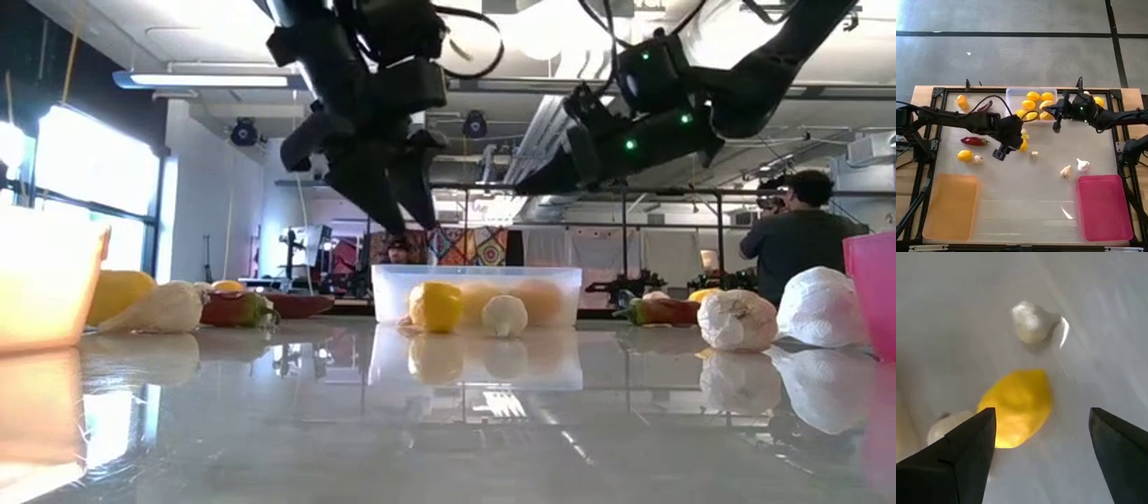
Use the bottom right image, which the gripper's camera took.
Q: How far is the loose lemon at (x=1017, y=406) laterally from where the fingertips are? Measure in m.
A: Left by 0.016 metres
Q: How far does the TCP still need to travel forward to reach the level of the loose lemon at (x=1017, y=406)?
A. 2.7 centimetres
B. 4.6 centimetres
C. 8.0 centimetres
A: B. 4.6 centimetres
